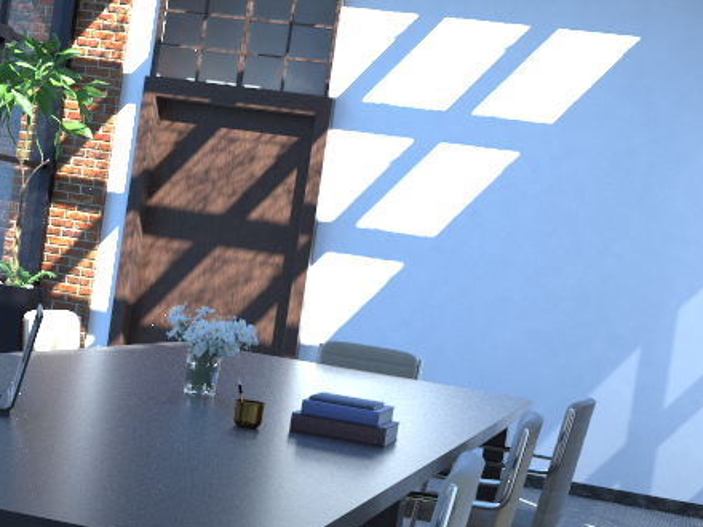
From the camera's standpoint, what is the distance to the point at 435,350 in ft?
31.8

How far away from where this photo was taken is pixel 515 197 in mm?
9598

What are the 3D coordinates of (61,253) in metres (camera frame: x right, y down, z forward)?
(-2.11, -0.07, 10.29)

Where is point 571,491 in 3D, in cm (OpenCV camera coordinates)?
(147, 152, 945)

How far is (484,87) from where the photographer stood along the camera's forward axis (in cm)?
967

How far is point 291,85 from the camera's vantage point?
32.6 ft

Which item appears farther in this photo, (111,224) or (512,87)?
(111,224)

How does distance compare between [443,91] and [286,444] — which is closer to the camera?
[286,444]

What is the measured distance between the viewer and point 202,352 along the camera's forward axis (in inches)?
190

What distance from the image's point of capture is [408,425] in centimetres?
488

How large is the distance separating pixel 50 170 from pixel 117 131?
0.56 meters

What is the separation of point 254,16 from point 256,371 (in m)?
4.48

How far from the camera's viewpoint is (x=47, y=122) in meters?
10.3

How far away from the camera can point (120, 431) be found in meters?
3.72

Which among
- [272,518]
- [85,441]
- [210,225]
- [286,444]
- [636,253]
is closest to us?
[272,518]

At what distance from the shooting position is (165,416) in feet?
13.7

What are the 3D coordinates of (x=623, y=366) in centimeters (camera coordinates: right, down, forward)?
(181, 69, 940)

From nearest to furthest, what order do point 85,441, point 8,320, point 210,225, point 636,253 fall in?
1. point 85,441
2. point 8,320
3. point 636,253
4. point 210,225

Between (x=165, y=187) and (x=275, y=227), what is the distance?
880mm

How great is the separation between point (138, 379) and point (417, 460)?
144 centimetres

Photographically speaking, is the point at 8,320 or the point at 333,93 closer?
the point at 8,320

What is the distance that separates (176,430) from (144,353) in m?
2.30

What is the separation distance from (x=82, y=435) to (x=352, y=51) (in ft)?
21.8
